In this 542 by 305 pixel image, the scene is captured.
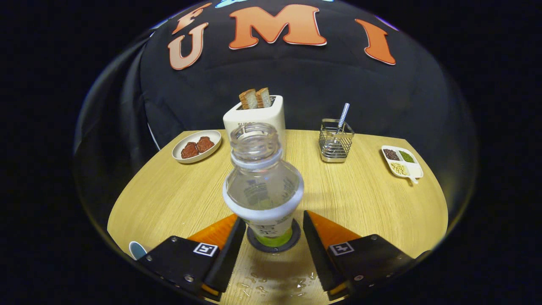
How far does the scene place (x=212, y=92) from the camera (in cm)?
47.7

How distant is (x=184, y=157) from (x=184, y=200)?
0.622ft

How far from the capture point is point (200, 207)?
25.3 centimetres

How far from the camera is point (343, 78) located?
341 mm

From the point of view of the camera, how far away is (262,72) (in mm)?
387

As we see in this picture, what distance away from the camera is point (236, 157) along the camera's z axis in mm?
79

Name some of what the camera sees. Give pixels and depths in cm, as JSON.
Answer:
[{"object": "dark round coaster", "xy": [274, 249], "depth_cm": 15.7}, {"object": "uncapped bottle", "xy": [264, 186], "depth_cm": 8.6}]

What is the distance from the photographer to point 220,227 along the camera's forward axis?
0.343 ft

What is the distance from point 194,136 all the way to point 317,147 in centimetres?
47.9

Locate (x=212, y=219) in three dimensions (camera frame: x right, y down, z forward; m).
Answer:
(-0.123, 0.139, 0.229)

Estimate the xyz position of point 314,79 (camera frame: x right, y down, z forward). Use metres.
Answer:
(0.129, -0.294, 0.369)

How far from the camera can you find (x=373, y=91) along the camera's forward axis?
0.336 metres

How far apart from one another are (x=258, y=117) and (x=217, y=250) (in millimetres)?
224

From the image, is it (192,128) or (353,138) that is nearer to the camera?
(353,138)

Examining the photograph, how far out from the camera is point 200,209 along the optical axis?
24.9 cm

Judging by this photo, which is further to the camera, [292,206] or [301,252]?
[301,252]

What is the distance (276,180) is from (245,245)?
0.188 meters

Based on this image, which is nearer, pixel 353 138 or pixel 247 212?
pixel 247 212
